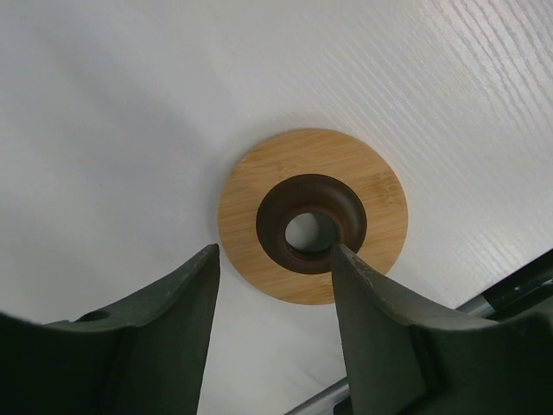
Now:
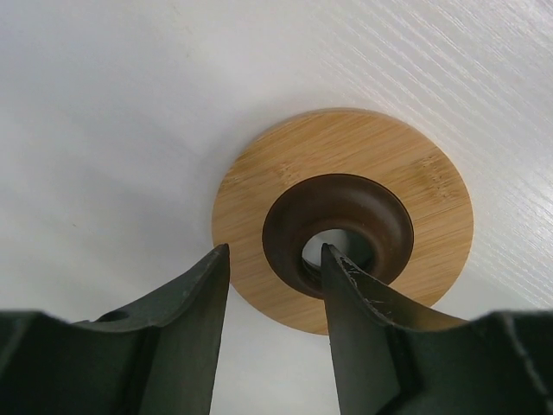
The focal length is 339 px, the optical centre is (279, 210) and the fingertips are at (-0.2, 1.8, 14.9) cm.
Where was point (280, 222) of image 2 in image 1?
[273, 204]
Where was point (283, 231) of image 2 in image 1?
[274, 210]
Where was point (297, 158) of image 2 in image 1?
[294, 159]
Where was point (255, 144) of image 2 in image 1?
[267, 143]
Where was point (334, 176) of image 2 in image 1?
[318, 176]
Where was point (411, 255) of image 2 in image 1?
[363, 243]
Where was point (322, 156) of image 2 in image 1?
[312, 160]
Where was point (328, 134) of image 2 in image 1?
[319, 145]
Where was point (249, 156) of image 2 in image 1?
[260, 151]
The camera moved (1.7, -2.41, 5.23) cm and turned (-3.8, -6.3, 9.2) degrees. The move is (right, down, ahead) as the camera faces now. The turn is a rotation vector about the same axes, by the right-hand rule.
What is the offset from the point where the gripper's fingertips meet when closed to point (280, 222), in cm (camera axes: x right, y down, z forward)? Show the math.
In image 1: (273, 204)
Lens distortion: small
With the camera's turn undone = (273, 204) rotated by (3.8, 6.3, -9.2) degrees = (308, 179)
Shift in y = 179 - 222 = -43 px
Pixels from centre = 179 - 210 = -31 px
Depth = (focal length * move down - pixels from centre * move ahead) / shift = (339 * (-2.41) - (-31) * 5.23) / (-43) = (-816.99 - (-162.13)) / (-43) = -654.86 / (-43) = 15.2 cm
Right of the camera = (x - centre x) * depth / focal length = (280 - 279) * 15.2 / 339 = 0.0 cm
Down from the camera = (y - centre y) * depth / focal length = (222 - 210) * 15.2 / 339 = 0.5 cm
Offset = (right, down, depth) - fingertips = (0.0, 0.5, 15.2) - (-0.2, 1.8, 14.9) = (0.2, -1.3, 0.3) cm
Would the fingertips close on that exact spot? maybe
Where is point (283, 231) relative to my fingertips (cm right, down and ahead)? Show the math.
In image 1: (274, 210)
Lens distortion: small
With the camera's turn undone = (274, 210) rotated by (3.8, 6.3, -9.2) degrees = (310, 185)
Shift in y = 185 - 231 = -46 px
Pixels from centre = 185 - 210 = -25 px
Depth = (focal length * move down - pixels from centre * move ahead) / shift = (339 * (-2.41) - (-25) * 5.23) / (-46) = (-816.99 - (-130.75)) / (-46) = -686.24 / (-46) = 14.9 cm
Right of the camera = (x - centre x) * depth / focal length = (283 - 279) * 14.9 / 339 = 0.2 cm
Down from the camera = (y - centre y) * depth / focal length = (231 - 210) * 14.9 / 339 = 0.9 cm
Offset = (right, down, depth) - fingertips = (0.2, 0.9, 14.9) - (-0.2, 1.8, 14.9) = (0.4, -0.9, 0.0) cm
Would the fingertips close on that exact spot? maybe
